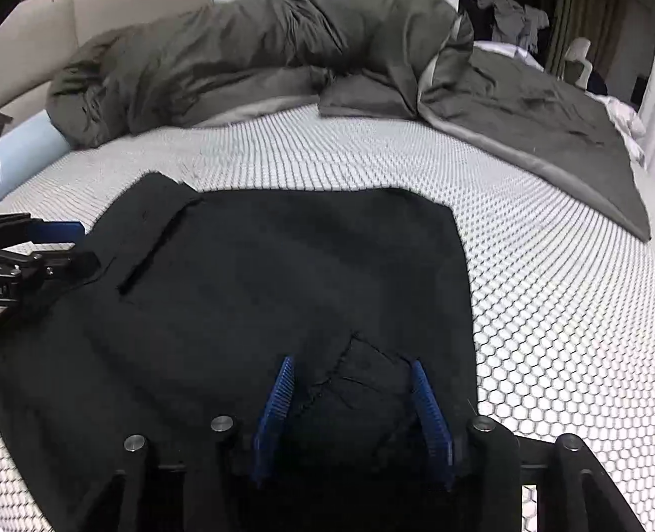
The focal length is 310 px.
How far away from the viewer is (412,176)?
0.361 m

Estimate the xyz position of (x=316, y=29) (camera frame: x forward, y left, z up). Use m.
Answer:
(0.570, 0.036, 0.553)

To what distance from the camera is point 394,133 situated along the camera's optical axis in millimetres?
488

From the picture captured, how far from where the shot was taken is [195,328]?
0.459 ft

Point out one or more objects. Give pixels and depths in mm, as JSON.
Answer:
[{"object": "rumpled grey-green duvet", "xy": [249, 60], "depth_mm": 550}]

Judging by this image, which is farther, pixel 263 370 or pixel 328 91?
pixel 328 91

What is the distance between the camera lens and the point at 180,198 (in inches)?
8.11

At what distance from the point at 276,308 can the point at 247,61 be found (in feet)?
2.069

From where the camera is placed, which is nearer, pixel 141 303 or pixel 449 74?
pixel 141 303

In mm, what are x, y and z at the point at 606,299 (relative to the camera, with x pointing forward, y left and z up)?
(201, -259, -26)

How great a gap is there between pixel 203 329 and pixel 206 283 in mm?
29

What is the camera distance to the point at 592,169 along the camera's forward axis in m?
0.384

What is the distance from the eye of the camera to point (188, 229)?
0.189m

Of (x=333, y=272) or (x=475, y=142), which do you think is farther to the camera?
(x=475, y=142)

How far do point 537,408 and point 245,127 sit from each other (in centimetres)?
58.2

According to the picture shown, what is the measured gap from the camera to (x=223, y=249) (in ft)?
0.575

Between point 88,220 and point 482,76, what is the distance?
2.911ft

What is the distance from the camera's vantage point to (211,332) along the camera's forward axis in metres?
0.139
